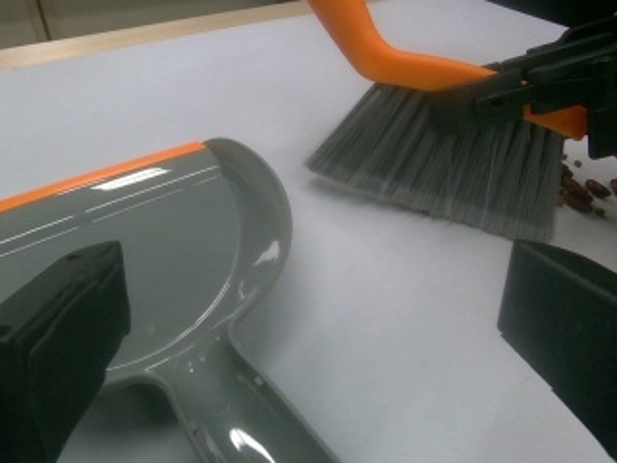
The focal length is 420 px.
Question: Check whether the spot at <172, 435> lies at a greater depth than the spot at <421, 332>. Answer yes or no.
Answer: no

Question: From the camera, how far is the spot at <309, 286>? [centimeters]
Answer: 20.0 centimeters

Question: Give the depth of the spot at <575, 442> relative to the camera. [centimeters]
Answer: 16.4 centimeters

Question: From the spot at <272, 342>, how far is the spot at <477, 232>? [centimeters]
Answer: 13.7 centimeters

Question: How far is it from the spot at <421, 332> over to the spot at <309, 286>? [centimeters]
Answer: 5.4 centimeters

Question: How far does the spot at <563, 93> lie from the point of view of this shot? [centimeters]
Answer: 19.0 centimeters

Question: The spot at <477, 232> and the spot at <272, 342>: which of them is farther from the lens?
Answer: the spot at <477, 232>

